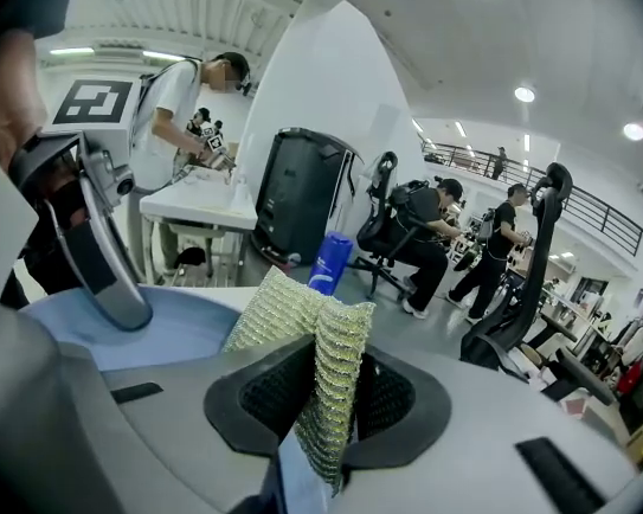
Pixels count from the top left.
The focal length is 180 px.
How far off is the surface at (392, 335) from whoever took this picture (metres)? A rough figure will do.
About 1.12 metres.

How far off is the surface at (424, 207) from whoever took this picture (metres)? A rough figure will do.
About 1.21 metres.

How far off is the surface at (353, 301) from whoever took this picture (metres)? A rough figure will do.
About 1.34 metres.

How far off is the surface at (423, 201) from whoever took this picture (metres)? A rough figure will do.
About 1.23 metres.

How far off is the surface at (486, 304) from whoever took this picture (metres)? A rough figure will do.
About 1.50 metres.

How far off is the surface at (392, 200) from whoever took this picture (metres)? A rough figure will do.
About 1.38 metres.

